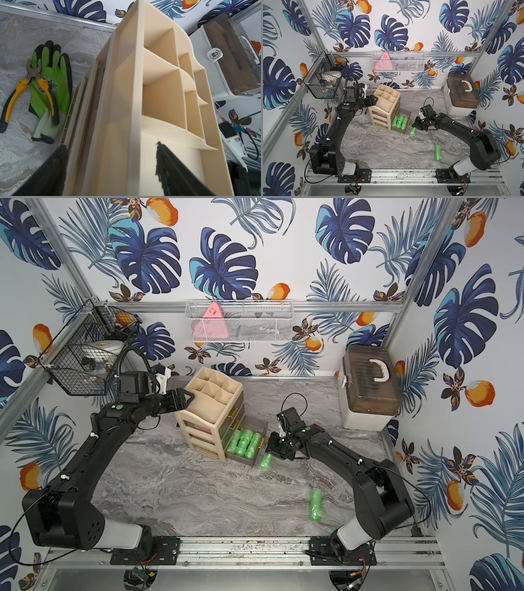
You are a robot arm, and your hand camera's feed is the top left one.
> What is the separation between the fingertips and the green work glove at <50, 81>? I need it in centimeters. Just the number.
28.0
